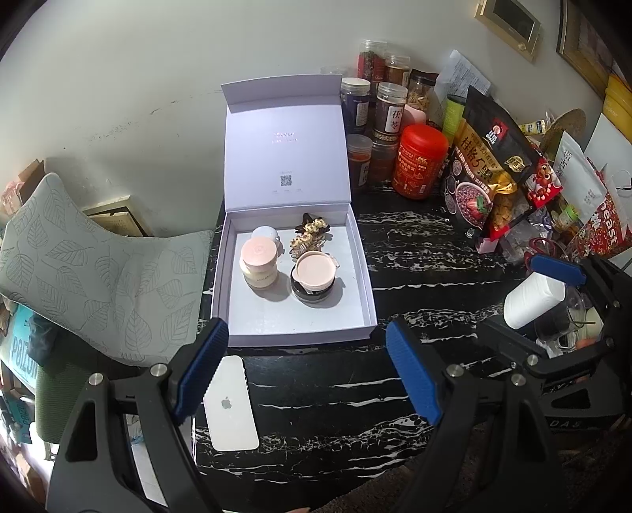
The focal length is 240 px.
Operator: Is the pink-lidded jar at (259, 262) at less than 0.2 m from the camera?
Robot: No.
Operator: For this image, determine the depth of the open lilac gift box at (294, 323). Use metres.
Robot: The camera is 0.358 m from the open lilac gift box at (294, 323).
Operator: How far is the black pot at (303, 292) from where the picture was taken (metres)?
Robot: That's 0.351 m.
